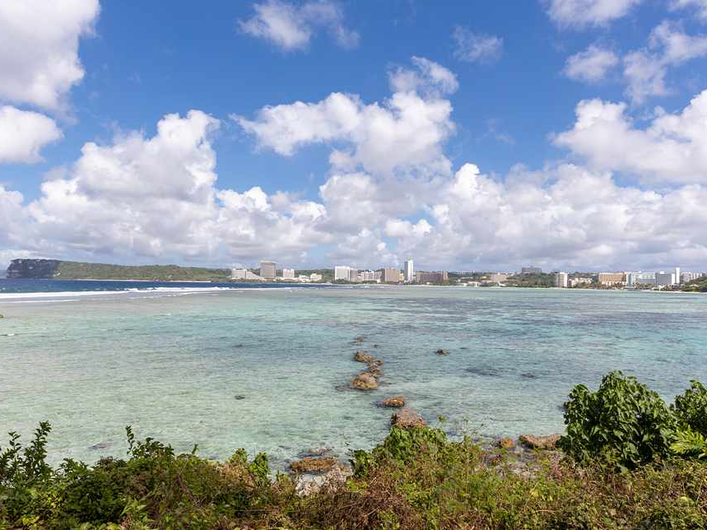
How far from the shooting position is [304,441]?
10238 mm

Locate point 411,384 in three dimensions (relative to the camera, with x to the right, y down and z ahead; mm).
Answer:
(2520, 5257, 16130)

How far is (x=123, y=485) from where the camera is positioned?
4726 mm

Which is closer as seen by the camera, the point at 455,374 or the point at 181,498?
the point at 181,498

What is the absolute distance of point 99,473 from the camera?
4.81 metres

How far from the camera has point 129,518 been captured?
11.8 ft

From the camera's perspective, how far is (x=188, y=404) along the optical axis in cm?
1304

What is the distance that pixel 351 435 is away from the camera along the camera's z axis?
34.9ft

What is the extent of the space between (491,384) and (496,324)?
2590cm

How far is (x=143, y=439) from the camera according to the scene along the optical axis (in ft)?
32.3

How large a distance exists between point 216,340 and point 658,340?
119 ft

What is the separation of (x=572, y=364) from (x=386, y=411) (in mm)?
14052

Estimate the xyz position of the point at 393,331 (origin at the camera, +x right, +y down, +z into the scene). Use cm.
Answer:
(369, 611, 3368)

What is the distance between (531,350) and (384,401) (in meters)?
16.1

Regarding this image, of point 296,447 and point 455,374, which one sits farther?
point 455,374

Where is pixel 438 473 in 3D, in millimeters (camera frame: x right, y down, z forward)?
(1266, 3122, 5513)

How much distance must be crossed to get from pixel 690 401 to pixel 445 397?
8.77 meters

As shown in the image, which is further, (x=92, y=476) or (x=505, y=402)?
(x=505, y=402)

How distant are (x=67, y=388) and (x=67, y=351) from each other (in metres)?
9.18

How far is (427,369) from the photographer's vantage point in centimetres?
1915

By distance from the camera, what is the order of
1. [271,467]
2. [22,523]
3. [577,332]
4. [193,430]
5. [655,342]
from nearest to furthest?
[22,523], [271,467], [193,430], [655,342], [577,332]

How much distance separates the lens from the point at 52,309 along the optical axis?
47.5 meters

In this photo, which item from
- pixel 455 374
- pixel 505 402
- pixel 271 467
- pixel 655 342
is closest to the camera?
pixel 271 467
